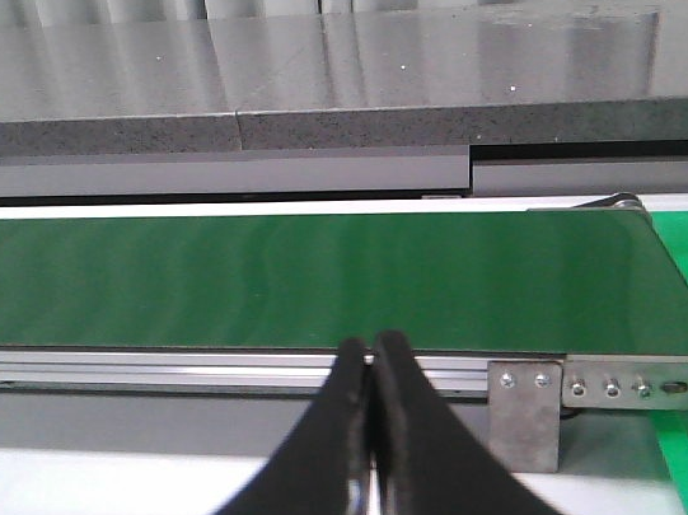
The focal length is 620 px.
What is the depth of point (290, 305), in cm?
33.9
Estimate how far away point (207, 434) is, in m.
0.354
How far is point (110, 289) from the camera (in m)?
0.370
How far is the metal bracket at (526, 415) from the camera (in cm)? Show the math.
Actual size ≈ 3.1 cm
Opposite edges: (490, 415), (558, 415)
Size in pixels = 558 − 490 = 68 px
Distance = focal length × actual size ÷ size in pixels = 620 × 3.1 ÷ 68 = 28.3 cm
